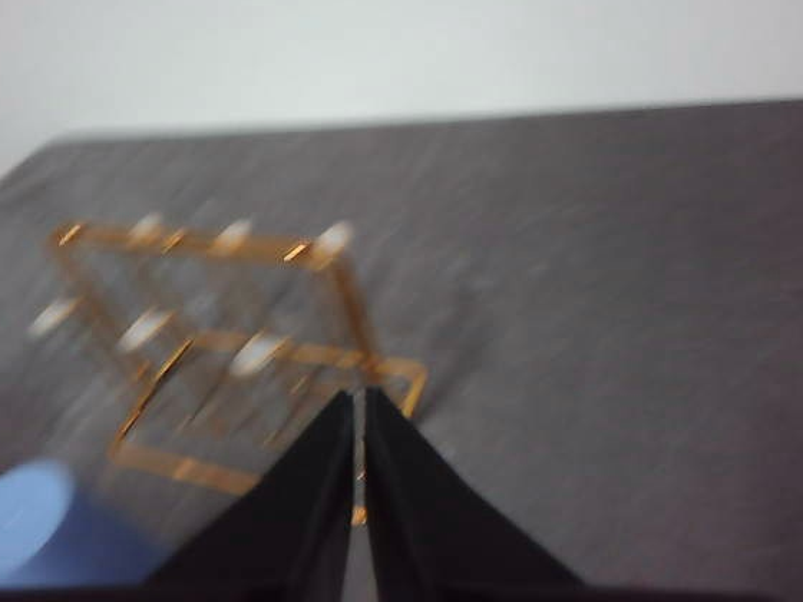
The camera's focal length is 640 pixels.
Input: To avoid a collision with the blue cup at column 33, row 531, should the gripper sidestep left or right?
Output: right
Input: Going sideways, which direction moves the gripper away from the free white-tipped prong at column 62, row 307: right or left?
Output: right
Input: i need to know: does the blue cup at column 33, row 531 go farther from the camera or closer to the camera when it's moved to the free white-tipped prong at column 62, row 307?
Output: farther
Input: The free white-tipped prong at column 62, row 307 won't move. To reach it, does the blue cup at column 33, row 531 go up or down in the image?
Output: up
